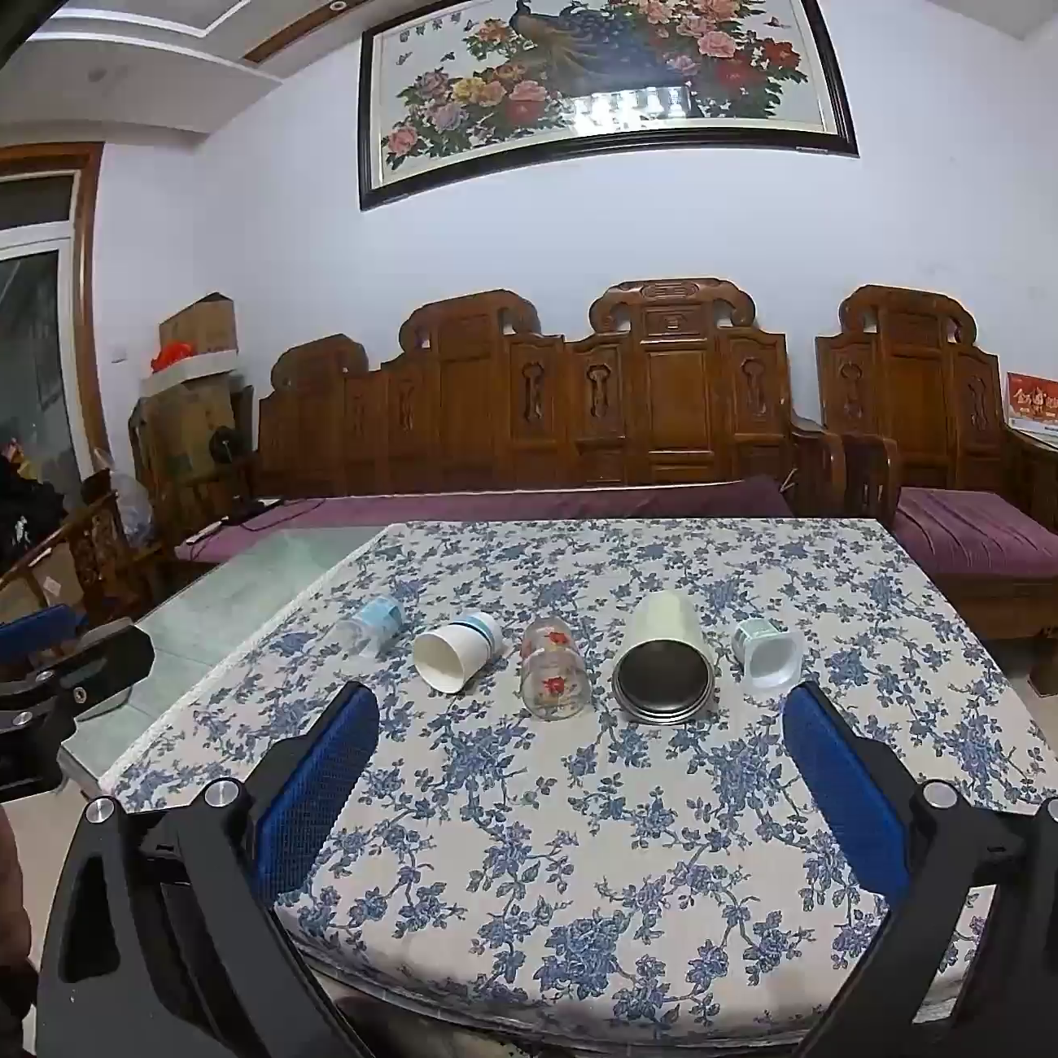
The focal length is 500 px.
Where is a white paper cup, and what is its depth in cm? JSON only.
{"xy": [454, 652], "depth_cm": 48.3}
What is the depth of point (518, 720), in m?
0.459
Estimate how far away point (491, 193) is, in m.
1.408
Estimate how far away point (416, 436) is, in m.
1.707
